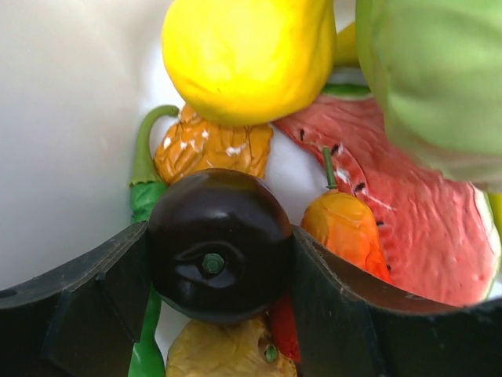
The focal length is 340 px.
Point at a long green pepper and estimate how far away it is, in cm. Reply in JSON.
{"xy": [148, 186], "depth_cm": 17.1}
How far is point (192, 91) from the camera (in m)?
0.14
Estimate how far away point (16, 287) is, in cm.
7.9
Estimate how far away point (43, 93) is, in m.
0.12
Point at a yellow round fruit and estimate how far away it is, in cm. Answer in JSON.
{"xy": [247, 49], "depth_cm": 12.1}
